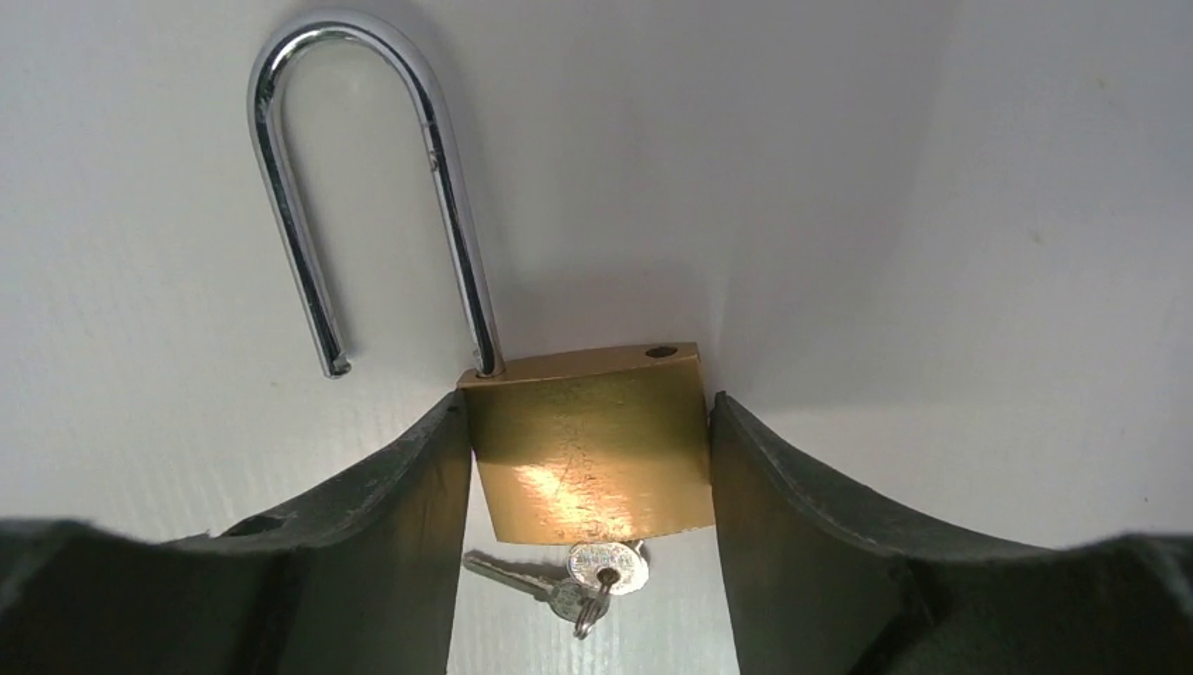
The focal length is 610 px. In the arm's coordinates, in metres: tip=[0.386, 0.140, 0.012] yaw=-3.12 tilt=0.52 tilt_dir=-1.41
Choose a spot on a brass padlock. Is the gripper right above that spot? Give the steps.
Brass padlock: pixel (591, 450)
Spot straight below the gripper: (595, 406)
Offset right in the picture: about 0.000 m
Offset up in the picture: about -0.008 m
Picture right, in the arm's axes = (cos(yaw), sin(yaw)) = (cos(-3.12), sin(-3.12)) = (-1.000, -0.022)
Picture up, in the arm's axes = (-sin(yaw), cos(yaw)) = (0.022, -1.000)
Move = offset right * picture right + offset up * picture up = 0.000 * (-1.000, -0.022) + (-0.008) * (0.022, -1.000) = (0.000, 0.008) m
New position = tip + move = (0.386, 0.140) + (0.000, 0.008) = (0.386, 0.148) m
Distance to move = sqrt(0.000^2 + 0.008^2) = 0.008 m
Lined up (within 0.02 m)? 0.008 < 0.02, so yes
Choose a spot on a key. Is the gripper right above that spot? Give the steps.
Key: pixel (608, 566)
Spot straight below the gripper: (595, 406)
Offset right in the picture: about 0.004 m
Offset up in the picture: about -0.049 m
Picture right, in the arm's axes = (cos(yaw), sin(yaw)) = (cos(-3.12), sin(-3.12)) = (-1.000, -0.022)
Picture up, in the arm's axes = (-sin(yaw), cos(yaw)) = (0.022, -1.000)
Move = offset right * picture right + offset up * picture up = 0.004 * (-1.000, -0.022) + (-0.049) * (0.022, -1.000) = (-0.005, 0.049) m
New position = tip + move = (0.386, 0.140) + (-0.005, 0.049) = (0.381, 0.189) m
Distance to move = sqrt((-0.005)^2 + 0.049^2) = 0.049 m
Lined up (within 0.02 m)? 0.049 >= 0.02, so no
